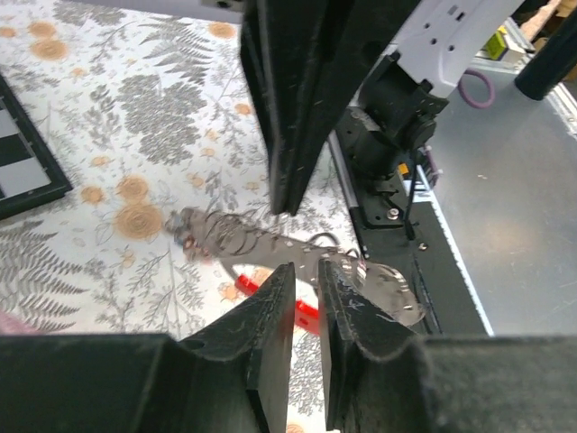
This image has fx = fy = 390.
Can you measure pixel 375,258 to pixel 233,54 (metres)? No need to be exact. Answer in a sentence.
The vector from pixel 375,258 to pixel 233,54 has a length of 0.37 m.
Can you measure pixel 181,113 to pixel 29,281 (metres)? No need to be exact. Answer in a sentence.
The vector from pixel 181,113 to pixel 29,281 has a length of 0.26 m.
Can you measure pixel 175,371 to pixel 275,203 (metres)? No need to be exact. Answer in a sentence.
The vector from pixel 175,371 to pixel 275,203 has a length of 0.13 m.
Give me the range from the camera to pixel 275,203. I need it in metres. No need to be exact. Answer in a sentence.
The distance between the camera and pixel 275,203 comes out to 0.17 m.
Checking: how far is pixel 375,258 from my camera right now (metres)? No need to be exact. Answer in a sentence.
The range from the camera to pixel 375,258 is 0.44 m.
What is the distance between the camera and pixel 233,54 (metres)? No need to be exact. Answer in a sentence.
From where the picture was taken, pixel 233,54 is about 0.59 m away.
